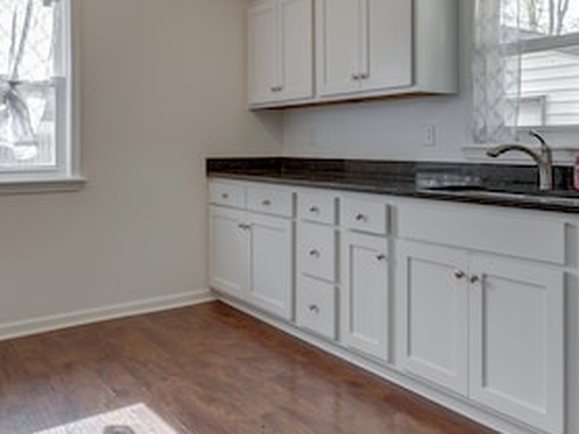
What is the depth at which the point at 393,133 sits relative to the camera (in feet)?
11.4

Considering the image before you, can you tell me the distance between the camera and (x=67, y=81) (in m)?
3.56

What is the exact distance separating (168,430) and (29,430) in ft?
1.76

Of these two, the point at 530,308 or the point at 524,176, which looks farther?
the point at 524,176

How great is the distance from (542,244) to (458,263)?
1.29ft

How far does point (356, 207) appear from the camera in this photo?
9.19 feet

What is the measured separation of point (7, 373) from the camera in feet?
9.93

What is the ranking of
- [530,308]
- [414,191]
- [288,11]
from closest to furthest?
[530,308] → [414,191] → [288,11]

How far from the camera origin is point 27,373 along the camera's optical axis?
3.02 metres

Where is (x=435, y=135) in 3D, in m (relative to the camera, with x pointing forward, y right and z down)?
(3.20, 0.82, -0.46)

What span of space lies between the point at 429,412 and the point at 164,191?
2.26 meters

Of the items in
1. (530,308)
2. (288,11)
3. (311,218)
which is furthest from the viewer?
(288,11)

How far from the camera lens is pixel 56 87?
3.57m

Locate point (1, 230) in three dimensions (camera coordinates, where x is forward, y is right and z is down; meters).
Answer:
(3.46, -1.60, 0.06)

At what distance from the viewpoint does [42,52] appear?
3.51 meters

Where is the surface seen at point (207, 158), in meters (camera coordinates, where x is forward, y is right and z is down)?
(4.12, -0.55, -0.42)

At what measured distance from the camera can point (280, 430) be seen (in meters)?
2.36

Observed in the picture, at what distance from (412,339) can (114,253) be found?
81.2 inches

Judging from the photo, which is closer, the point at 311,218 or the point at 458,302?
the point at 458,302

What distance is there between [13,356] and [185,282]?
3.77 feet

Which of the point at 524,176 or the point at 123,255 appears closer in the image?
the point at 524,176

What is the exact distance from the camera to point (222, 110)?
4.15m

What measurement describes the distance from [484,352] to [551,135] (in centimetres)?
108
